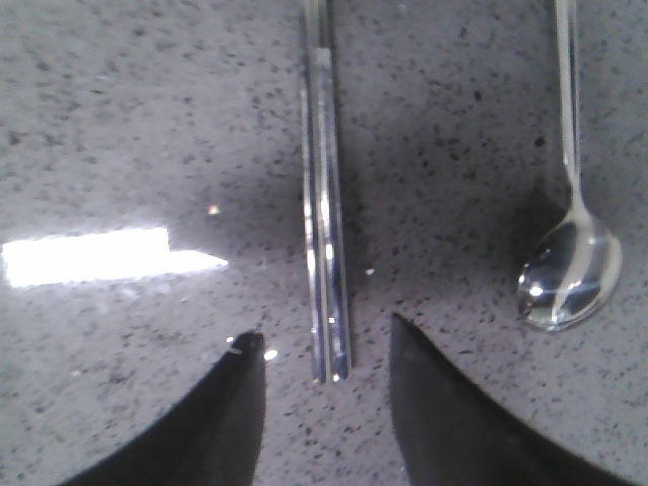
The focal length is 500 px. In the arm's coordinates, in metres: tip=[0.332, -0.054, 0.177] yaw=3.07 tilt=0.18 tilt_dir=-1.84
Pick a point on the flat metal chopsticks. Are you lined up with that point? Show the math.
Flat metal chopsticks: pixel (326, 213)
Spot straight below the gripper: (325, 290)
Error right in the image ≈ 0.001 m
Error up in the image ≈ 0.028 m
Image right, in the arm's axes = (cos(yaw), sin(yaw)) = (cos(3.07), sin(3.07)) = (-0.997, 0.072)
Image up, in the arm's axes = (-sin(yaw), cos(yaw)) = (-0.072, -0.997)
Move = error right * image right + error up * image up = 0.001 * (-0.997, 0.072) + 0.028 * (-0.072, -0.997) = (-0.003, -0.028) m
New position = tip + move = (0.332, -0.054) + (-0.003, -0.028) = (0.329, -0.082) m
Length of the move = sqrt((-0.003)^2 + (-0.028)^2) = 0.028 m
Lined up (within 0.02 m)? 0.028 >= 0.02, so no
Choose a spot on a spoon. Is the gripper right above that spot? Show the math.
Spoon: pixel (569, 265)
Spot straight below the gripper: (325, 290)
Error right in the image ≈ 0.084 m
Error up in the image ≈ 0.008 m
Image right, in the arm's axes = (cos(yaw), sin(yaw)) = (cos(3.07), sin(3.07)) = (-0.997, 0.072)
Image up, in the arm's axes = (-sin(yaw), cos(yaw)) = (-0.072, -0.997)
Move = error right * image right + error up * image up = 0.084 * (-0.997, 0.072) + 0.008 * (-0.072, -0.997) = (-0.084, -0.002) m
New position = tip + move = (0.332, -0.054) + (-0.084, -0.002) = (0.248, -0.056) m
Length of the move = sqrt((-0.084)^2 + (-0.002)^2) = 0.084 m
Lined up (within 0.02 m)? 0.084 >= 0.02, so no
